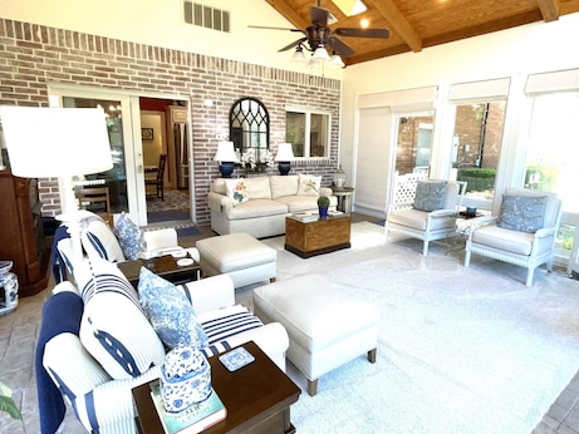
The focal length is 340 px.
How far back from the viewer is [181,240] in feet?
15.7

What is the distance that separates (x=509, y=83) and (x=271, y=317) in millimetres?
4224

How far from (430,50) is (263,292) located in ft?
15.3

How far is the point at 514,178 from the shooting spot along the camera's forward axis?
427 centimetres

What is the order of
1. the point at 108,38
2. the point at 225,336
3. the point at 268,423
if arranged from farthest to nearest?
1. the point at 108,38
2. the point at 225,336
3. the point at 268,423

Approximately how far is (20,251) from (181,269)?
1.61 meters

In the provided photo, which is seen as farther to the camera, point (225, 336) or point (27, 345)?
point (27, 345)

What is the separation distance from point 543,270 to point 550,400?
2.28 meters

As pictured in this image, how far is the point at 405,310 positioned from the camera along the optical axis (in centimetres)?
286

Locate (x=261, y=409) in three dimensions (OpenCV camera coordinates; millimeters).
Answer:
(-81, 598, 1086)

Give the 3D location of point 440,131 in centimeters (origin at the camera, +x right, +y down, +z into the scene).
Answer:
(232, -132, 498)

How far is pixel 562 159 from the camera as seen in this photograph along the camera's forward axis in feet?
12.8

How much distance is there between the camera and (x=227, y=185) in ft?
15.9

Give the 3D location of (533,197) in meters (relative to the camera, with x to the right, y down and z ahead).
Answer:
(2.65, -0.21, 3.49)

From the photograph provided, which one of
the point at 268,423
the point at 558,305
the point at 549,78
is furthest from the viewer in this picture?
the point at 549,78

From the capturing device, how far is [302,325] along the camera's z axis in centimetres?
196

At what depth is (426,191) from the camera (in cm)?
438

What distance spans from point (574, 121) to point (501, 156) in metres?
0.85

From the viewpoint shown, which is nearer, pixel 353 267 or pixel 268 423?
pixel 268 423

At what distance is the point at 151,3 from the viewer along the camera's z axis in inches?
182

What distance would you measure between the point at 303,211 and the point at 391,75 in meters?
2.88

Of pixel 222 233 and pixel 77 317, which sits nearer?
pixel 77 317

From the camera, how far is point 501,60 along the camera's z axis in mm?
4163
